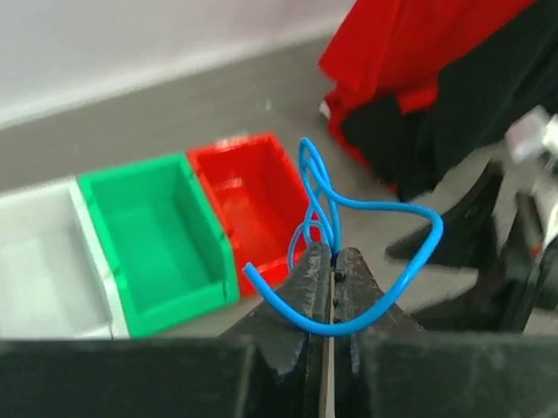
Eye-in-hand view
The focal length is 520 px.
Question: Which one's nearer, point (187, 207) or point (268, 21)?
Options: point (268, 21) | point (187, 207)
Answer: point (187, 207)

Question: Depth reading at point (317, 56)?
Options: 91.4 cm | 43.6 cm | 20.8 cm
Answer: 91.4 cm

Question: depth check: point (485, 175) beyond point (324, 105)?
Options: No | Yes
Answer: No

Question: what depth is point (68, 211) at
Options: 39.6 cm | 60.9 cm | 144.0 cm | 93.7 cm
Answer: 60.9 cm

Question: Distance from point (422, 292) to point (485, 175)?
Options: 6.9 cm | 32.9 cm | 15.1 cm
Answer: 32.9 cm

